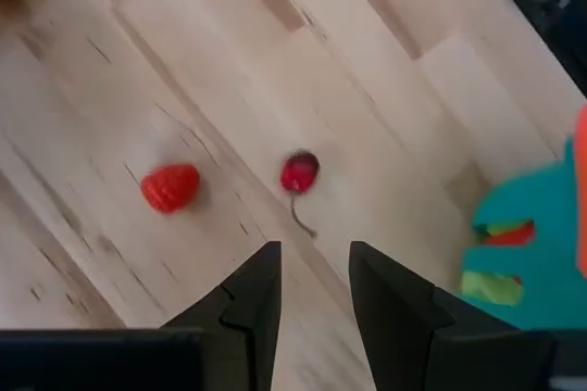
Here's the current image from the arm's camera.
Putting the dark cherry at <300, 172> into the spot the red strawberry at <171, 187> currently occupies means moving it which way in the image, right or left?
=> left
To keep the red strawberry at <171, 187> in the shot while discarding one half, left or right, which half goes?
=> right
